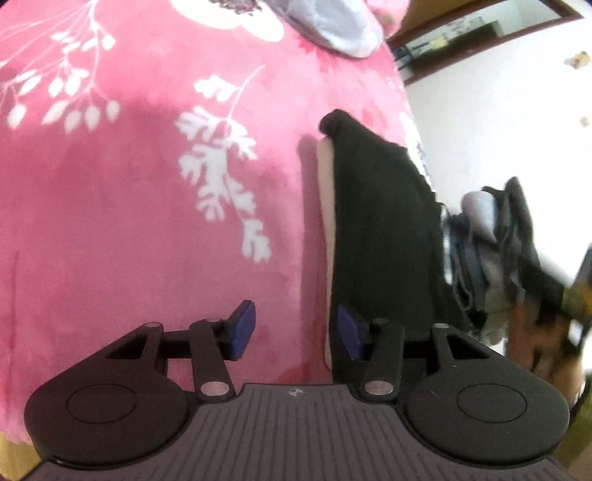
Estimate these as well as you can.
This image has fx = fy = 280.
Compute the depth of the black garment at x=381, y=229 in camera coordinates. Measure in centimetres. Close to 23.5 centimetres.
How much distance lies between the black garment at x=381, y=229 and the pink flowered bedspread at x=148, y=207, point to point in centimetres? Roughly 18.5 centimetres.
I'm wondering how far the spot at x=103, y=141 is from the spot at x=475, y=357. Measure in centimetres. Around 22.0 centimetres, point to point.
Looking at this photo, what's the depth of the pink flowered bedspread at x=148, y=207 in centimetres? Its depth is about 15.3 centimetres.
The spot at x=435, y=343 vs the spot at x=485, y=69: is the first one nearer the camera? yes
Estimate the distance between the camera and the spot at x=116, y=300. Measure in centimetres. Roughly 12.7 centimetres.
